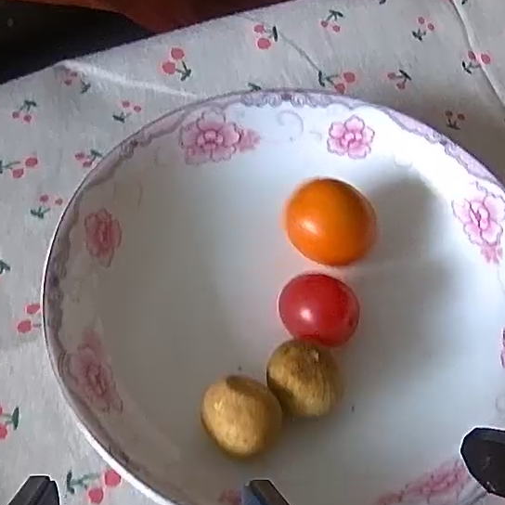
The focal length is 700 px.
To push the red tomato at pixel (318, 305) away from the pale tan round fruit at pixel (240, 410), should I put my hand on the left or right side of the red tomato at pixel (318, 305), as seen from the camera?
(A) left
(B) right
(A)

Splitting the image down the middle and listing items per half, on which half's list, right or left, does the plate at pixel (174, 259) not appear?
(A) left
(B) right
(B)

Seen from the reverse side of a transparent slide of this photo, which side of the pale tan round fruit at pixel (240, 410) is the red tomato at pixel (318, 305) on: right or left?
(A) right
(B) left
(B)

